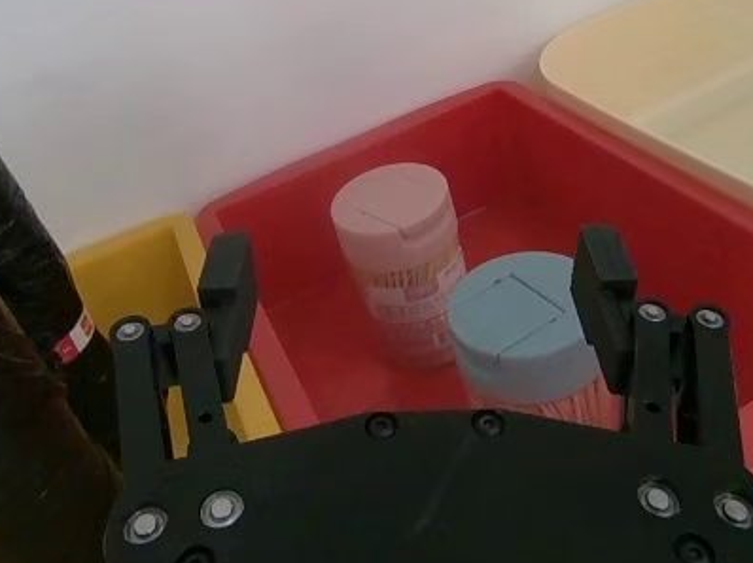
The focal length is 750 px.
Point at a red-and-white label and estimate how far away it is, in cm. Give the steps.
Location: (74, 342)
Edge pixels: (59, 360), (91, 320)
Span in pixels = √((91 − 59)² + (360 − 320)²) = 51 px
Physical span ≈ 1.7 cm
Depth = focal length × physical span / span in pixels = 750 × 1.7 / 51 = 25.0 cm
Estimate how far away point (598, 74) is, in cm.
41.8
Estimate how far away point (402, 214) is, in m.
0.290
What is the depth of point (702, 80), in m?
0.456
